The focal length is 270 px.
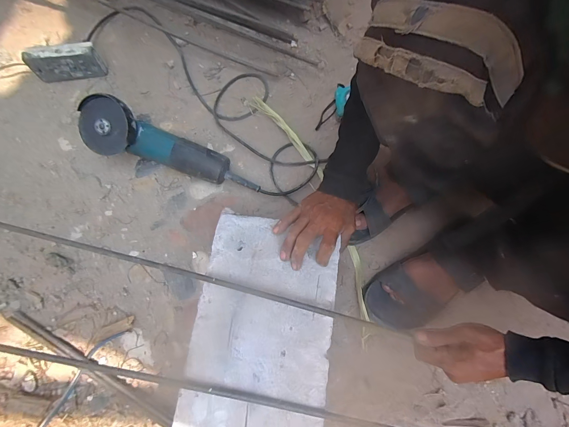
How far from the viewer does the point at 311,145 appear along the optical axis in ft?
1.918

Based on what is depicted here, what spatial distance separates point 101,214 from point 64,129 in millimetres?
215

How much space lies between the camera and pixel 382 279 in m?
0.492

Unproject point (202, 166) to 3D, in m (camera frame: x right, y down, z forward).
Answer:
(-0.153, -0.088, 0.514)

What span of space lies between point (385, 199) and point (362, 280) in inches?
6.18

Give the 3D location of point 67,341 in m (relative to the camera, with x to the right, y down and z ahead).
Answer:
(-0.374, 0.219, 0.472)

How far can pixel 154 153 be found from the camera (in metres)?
0.505

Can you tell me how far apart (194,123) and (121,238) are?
0.276 meters

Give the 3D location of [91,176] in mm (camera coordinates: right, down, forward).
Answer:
(-392, -75, 557)

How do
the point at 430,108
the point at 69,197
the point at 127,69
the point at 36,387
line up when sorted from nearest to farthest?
the point at 430,108
the point at 36,387
the point at 69,197
the point at 127,69

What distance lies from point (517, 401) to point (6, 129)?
43.97 inches

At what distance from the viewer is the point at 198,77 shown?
0.627 m

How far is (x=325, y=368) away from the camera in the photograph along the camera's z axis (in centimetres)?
38.7

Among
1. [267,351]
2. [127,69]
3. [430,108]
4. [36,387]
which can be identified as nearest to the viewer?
[430,108]

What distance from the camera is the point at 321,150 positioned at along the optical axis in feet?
1.896

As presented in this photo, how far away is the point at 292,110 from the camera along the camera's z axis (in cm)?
60.9

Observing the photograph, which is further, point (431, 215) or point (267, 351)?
point (431, 215)

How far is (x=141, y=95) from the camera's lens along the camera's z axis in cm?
60.1

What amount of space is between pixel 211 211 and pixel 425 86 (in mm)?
441

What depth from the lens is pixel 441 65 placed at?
170 millimetres

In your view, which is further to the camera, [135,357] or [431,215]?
[431,215]

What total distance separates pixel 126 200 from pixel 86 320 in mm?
226
